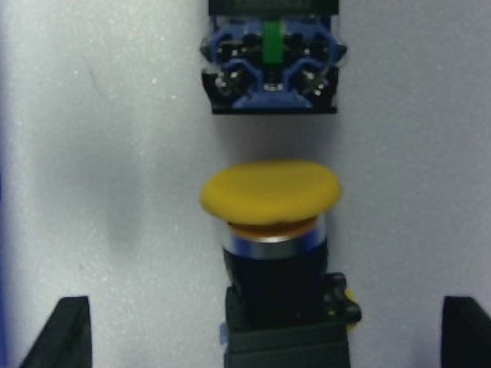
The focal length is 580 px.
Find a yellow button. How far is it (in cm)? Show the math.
Position in the image: (257, 193)
Opposite edges: (200, 198), (339, 187)
Apparent size = √((339 - 200)² + (198 - 187)²) = 139 px
True size ≈ 4.0 cm
Depth = focal length · true size / apparent size = 580 · 4.0 / 139 = 16.7 cm
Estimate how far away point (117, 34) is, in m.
0.174
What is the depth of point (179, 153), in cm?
18.0
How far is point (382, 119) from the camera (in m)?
0.178
